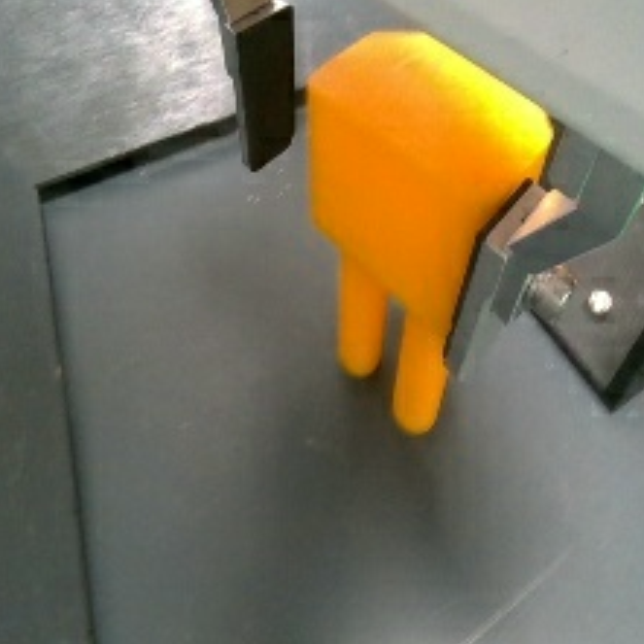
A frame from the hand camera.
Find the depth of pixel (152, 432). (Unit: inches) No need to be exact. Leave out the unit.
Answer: 7
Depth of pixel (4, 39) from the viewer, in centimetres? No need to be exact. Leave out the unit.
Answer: 25
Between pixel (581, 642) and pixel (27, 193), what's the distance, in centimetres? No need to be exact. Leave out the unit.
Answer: 30
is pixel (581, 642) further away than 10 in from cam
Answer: nope
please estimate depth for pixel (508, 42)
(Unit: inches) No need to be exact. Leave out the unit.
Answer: 3
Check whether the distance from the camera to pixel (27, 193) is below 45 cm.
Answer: yep
